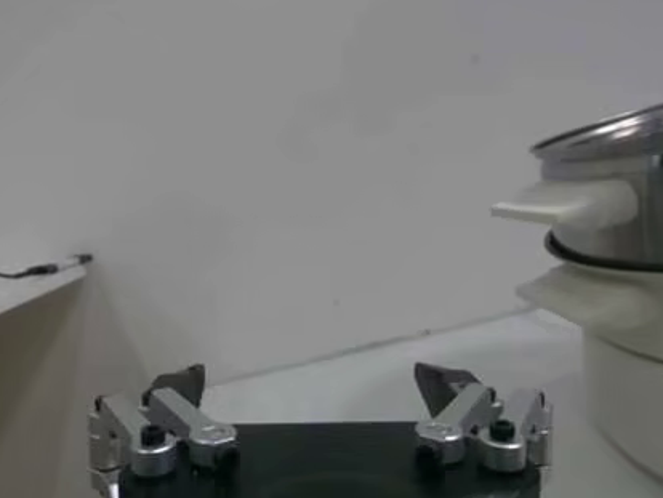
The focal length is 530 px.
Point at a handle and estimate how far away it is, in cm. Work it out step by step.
Pixel: (583, 205)
Opposite edges: (492, 207), (636, 203)
Span in the image = sqrt((636 - 492)**2 + (207 - 203)**2) = 144 px
Real span ~ 8.3 cm
Distance from the camera = focal length * real span / span in the image = 530 * 8.3 / 144 = 30.5 cm
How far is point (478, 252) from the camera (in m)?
0.669
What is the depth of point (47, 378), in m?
0.775
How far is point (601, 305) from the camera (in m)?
0.300
